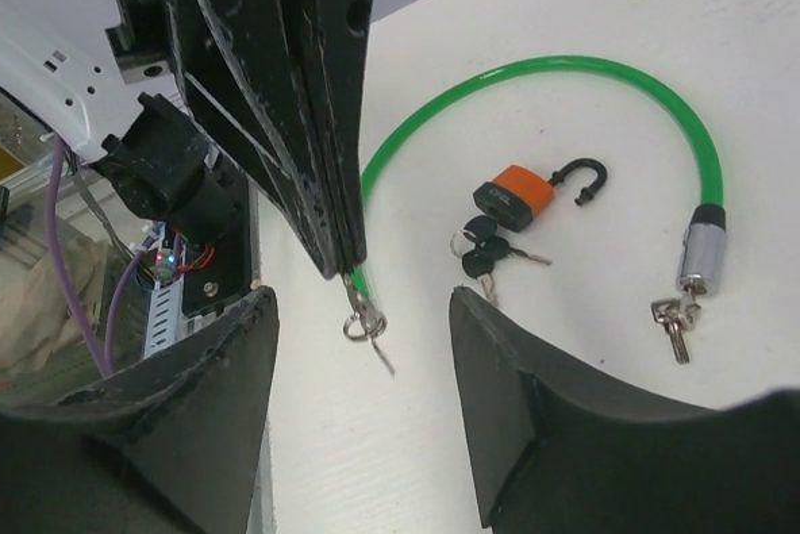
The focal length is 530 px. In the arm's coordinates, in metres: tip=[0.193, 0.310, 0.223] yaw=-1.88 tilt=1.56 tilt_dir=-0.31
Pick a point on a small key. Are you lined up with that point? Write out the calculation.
Small key: pixel (477, 264)
Where the gripper would land if it went straight down: (511, 477)
Gap right in the picture ≈ 0.001 m
Gap up in the picture ≈ 0.143 m
Picture right, in the arm's axes = (cos(yaw), sin(yaw)) = (cos(-1.88), sin(-1.88)) = (-0.304, -0.953)
Picture up, in the arm's axes = (-sin(yaw), cos(yaw)) = (0.953, -0.304)
Move = gap right × picture right + gap up × picture up = 0.001 × (-0.304, -0.953) + 0.143 × (0.953, -0.304) = (0.136, -0.044) m
Target = tip + move = (0.193, 0.310) + (0.136, -0.044) = (0.329, 0.266) m
Length of the move = √(0.136² + (-0.044)²) = 0.143 m
Lined up (within 0.02 m)? 0.143 ≥ 0.02, so no
